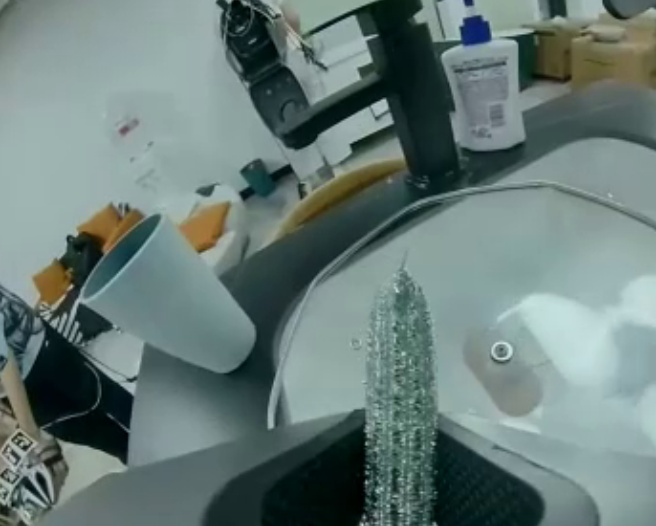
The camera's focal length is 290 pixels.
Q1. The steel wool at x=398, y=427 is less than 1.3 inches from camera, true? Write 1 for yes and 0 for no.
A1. 0

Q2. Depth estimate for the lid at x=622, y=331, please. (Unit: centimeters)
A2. 11

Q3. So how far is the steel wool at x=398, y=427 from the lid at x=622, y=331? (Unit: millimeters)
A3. 160

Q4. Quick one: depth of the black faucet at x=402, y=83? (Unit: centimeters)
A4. 22

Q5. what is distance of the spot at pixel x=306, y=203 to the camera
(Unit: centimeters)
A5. 55

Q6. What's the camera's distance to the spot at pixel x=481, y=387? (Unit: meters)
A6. 0.15

